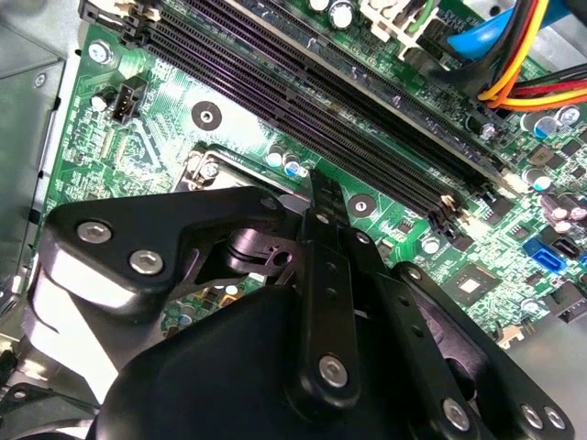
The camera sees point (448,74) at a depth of 10 centimeters.
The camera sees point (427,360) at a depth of 8 centimeters.
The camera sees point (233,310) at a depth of 8 centimeters.
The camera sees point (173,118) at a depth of 14 centimeters.
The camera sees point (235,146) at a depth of 15 centimeters.
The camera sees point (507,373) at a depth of 9 centimeters.
